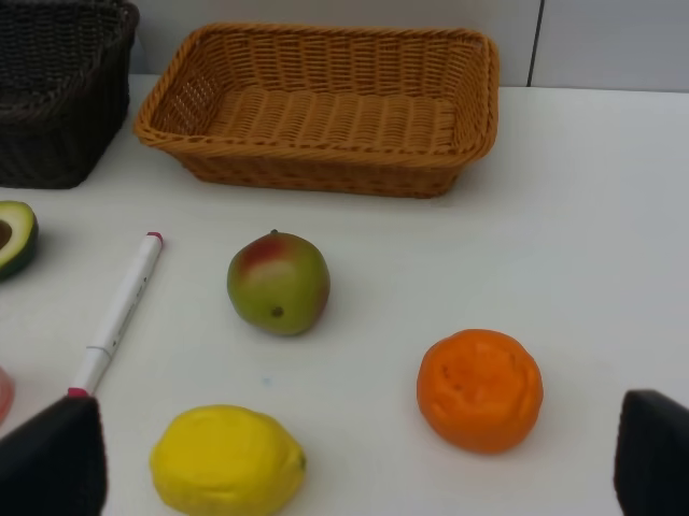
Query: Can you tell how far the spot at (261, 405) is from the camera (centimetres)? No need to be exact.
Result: About 43 cm.
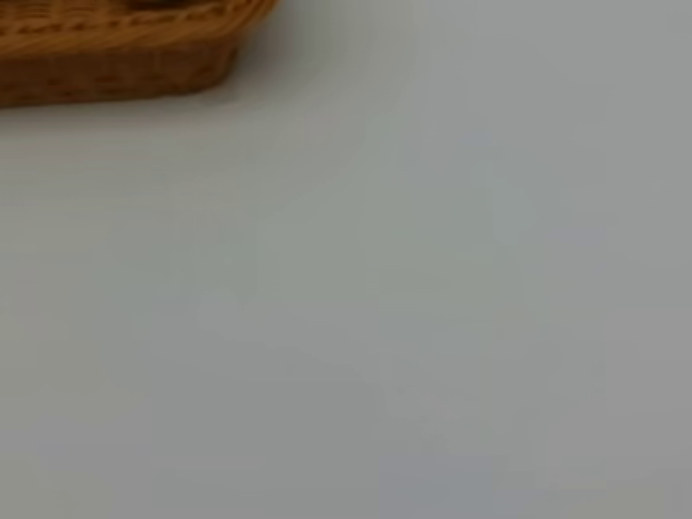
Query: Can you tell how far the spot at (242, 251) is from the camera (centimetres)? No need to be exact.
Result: About 48 cm.
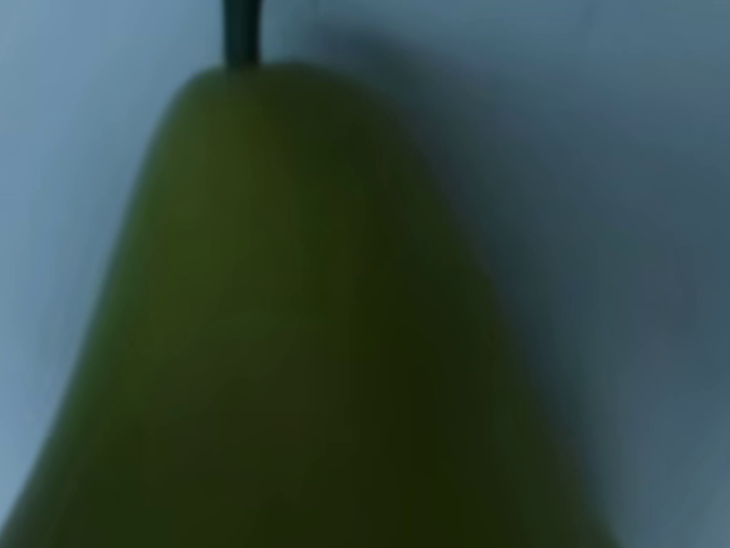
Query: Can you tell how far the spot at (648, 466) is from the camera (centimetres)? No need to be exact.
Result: About 15 cm.
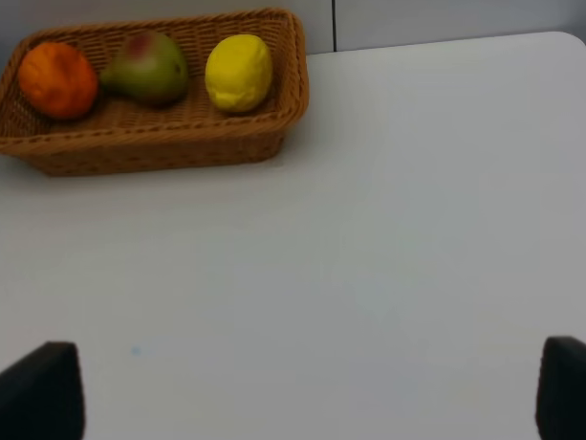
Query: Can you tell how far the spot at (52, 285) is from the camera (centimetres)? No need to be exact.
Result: About 47 cm.
